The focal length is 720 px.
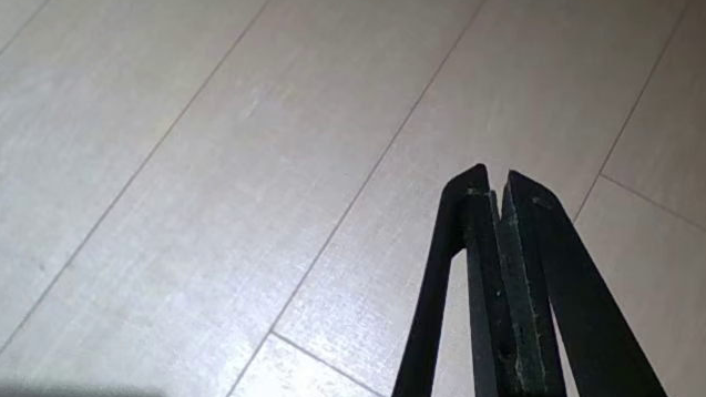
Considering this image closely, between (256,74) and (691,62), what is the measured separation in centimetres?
46.2

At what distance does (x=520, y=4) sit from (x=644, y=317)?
360 millimetres

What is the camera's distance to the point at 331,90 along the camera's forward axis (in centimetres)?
75.3

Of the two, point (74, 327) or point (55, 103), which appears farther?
point (55, 103)

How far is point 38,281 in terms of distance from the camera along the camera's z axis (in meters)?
0.700

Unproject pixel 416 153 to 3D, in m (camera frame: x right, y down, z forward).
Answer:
(0.065, -0.045, 0.724)

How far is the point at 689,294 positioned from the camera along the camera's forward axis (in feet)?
2.153

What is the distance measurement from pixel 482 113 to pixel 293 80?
0.198 meters

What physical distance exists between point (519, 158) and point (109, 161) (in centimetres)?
40.5

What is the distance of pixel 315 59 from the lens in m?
0.766

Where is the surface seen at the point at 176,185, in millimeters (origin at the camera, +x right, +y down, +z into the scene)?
(-169, -12, 726)

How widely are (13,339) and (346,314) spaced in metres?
0.298

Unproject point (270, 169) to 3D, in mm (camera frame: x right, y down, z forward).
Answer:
(-79, -29, 727)

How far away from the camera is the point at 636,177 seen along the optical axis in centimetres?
70.0

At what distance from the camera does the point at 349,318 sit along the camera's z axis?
0.672 metres

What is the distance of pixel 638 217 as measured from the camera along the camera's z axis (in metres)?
0.686

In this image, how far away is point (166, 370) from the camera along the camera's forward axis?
26.23 inches

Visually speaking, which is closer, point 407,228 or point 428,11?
point 407,228

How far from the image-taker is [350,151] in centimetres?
72.8

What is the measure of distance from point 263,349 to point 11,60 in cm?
39.9

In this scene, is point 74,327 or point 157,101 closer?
point 74,327
